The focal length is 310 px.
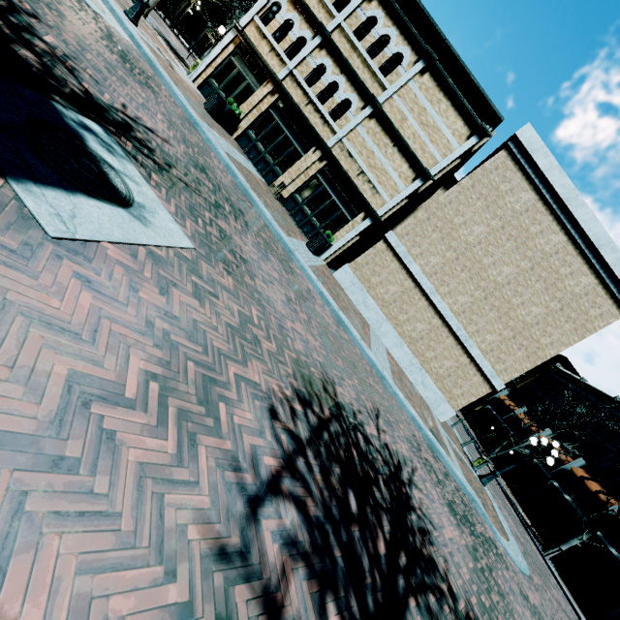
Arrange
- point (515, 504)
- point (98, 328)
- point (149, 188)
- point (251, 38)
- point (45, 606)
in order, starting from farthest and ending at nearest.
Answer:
point (515, 504) > point (251, 38) > point (149, 188) > point (98, 328) > point (45, 606)

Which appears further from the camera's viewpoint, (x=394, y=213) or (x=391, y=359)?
(x=394, y=213)

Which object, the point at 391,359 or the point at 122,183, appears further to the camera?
the point at 391,359

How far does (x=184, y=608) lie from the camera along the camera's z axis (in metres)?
1.61

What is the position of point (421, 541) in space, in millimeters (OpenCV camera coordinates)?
(1707, 3526, 4730)

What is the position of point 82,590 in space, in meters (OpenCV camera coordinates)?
(-0.98, 1.21, 1.33)

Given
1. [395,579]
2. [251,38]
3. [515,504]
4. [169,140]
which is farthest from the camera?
[515,504]

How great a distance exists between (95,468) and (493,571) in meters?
9.27

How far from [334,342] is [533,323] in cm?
1184

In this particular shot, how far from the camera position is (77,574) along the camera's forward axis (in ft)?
4.44

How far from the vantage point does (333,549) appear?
9.45ft

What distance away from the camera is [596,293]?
13.8 meters

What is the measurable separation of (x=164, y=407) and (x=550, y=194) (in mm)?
17077

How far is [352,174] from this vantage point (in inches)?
583

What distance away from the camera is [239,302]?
4.49m

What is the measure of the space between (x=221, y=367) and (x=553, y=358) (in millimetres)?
52518

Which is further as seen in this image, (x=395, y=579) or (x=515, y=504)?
(x=515, y=504)

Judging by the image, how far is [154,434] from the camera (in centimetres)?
207

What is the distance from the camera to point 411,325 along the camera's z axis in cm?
1544

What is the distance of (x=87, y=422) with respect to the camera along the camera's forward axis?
1.76 metres

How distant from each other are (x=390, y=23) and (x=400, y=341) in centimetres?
1430

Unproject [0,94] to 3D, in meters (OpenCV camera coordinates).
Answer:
(-2.86, -1.99, 2.86)

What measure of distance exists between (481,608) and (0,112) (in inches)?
353
